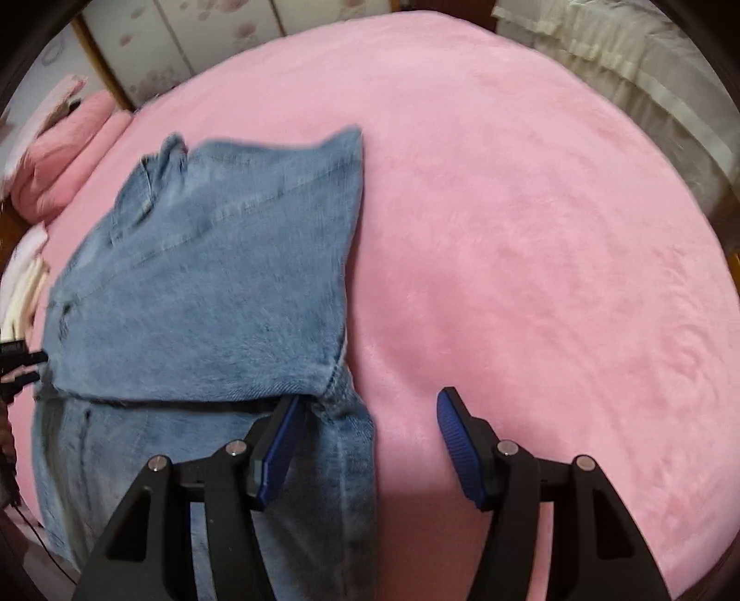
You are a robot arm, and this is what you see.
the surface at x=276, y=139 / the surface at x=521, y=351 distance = 27.5 cm
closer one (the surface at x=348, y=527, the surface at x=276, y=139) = the surface at x=348, y=527
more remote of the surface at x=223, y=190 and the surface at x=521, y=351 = the surface at x=223, y=190
